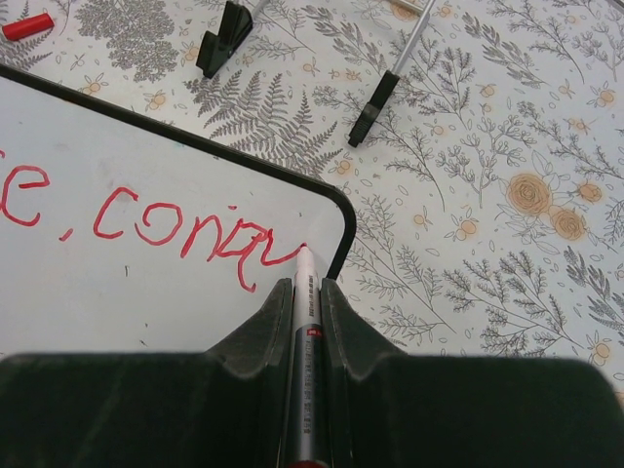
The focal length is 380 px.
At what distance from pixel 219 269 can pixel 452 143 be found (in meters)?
0.247

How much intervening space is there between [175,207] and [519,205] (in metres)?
0.282

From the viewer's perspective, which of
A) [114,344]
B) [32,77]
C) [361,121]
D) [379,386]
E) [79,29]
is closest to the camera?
[379,386]

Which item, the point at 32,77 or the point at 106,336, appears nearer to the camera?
the point at 32,77

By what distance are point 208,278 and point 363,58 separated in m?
0.272

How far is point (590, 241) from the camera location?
0.321m

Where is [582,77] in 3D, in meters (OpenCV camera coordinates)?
(0.263, -0.157, 0.369)

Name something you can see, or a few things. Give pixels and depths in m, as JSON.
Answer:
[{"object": "red cap", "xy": [26, 26], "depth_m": 0.352}, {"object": "white marker pen", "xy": [304, 292], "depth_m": 0.133}]

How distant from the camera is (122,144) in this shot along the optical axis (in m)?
0.187

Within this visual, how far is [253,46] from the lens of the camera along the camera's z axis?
0.364m

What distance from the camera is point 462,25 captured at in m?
0.381

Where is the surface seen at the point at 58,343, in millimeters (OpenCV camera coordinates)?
(-150, 63, 225)

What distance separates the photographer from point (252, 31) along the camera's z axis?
1.209 ft

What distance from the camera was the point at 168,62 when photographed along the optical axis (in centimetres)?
35.5

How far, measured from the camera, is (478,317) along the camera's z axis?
0.984ft

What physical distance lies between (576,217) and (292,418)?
1.118ft

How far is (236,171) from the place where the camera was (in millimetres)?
186

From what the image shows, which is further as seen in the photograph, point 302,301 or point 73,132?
point 73,132
